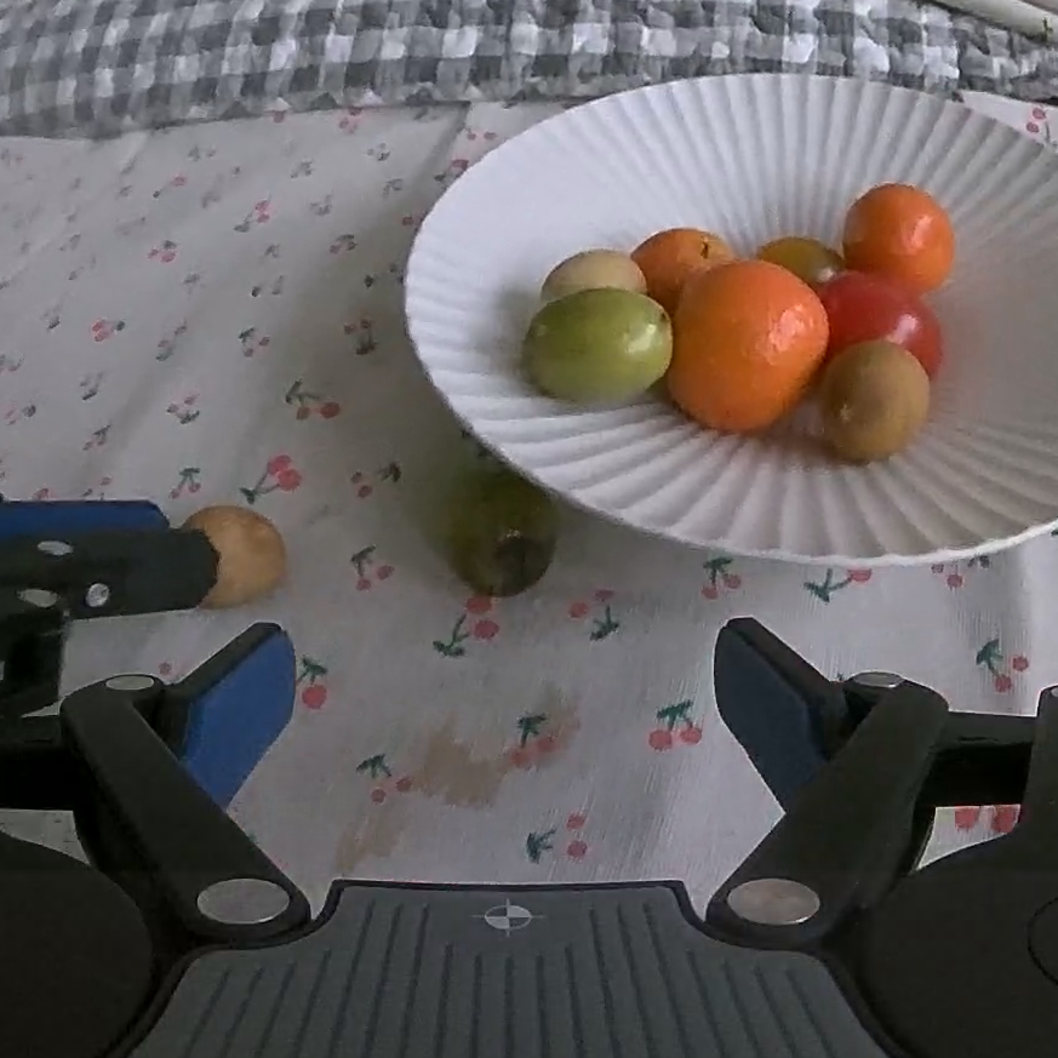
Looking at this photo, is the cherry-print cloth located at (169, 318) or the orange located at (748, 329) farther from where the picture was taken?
The cherry-print cloth.
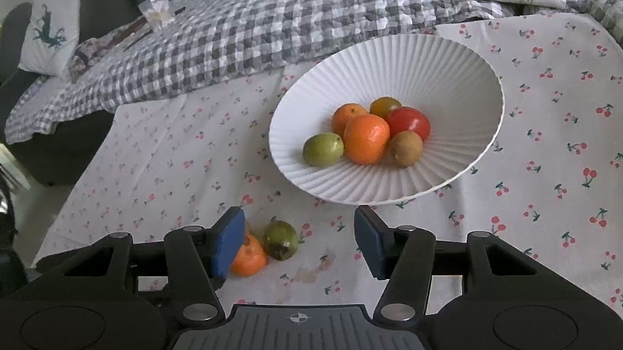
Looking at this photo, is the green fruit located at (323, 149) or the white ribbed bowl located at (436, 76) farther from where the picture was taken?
The white ribbed bowl.
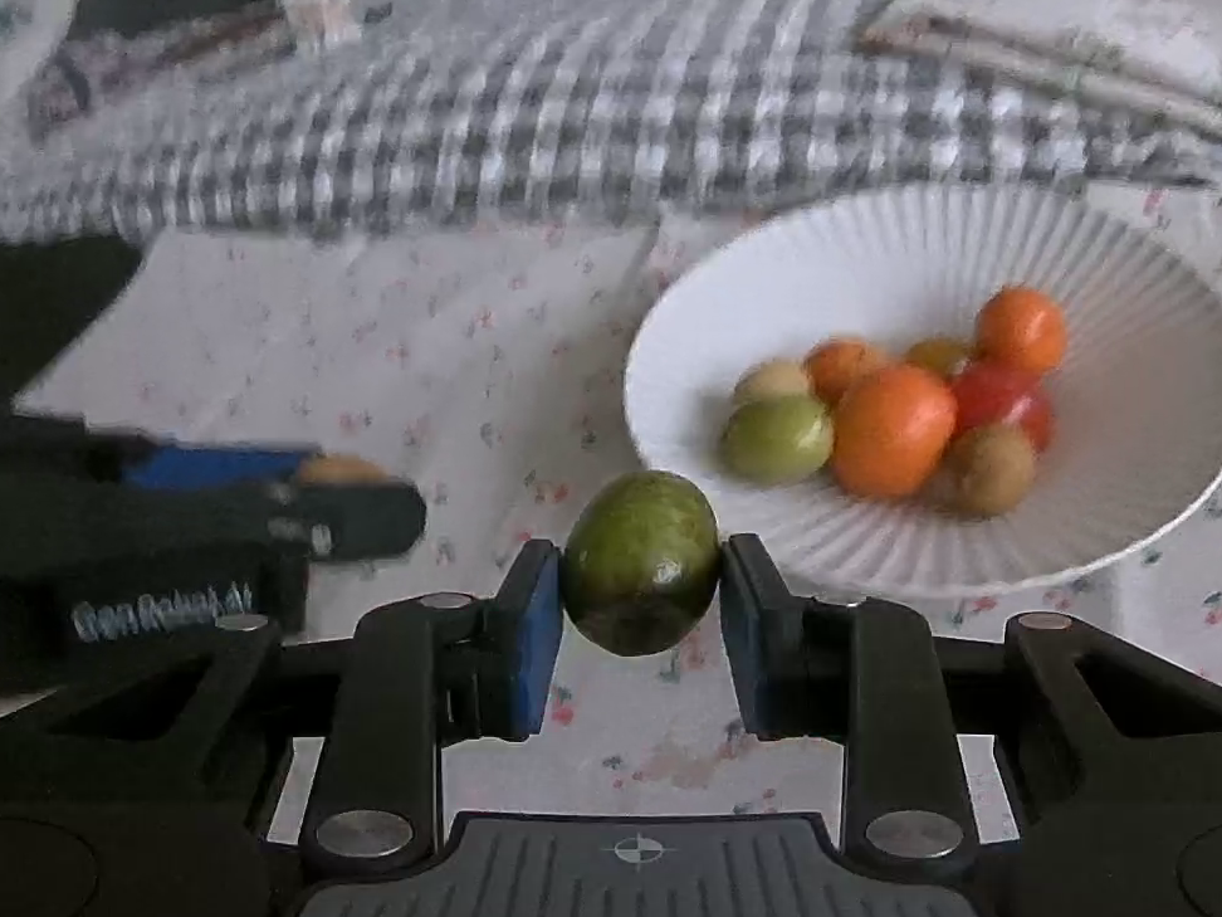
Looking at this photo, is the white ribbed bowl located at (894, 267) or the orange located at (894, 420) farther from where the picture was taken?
The white ribbed bowl.
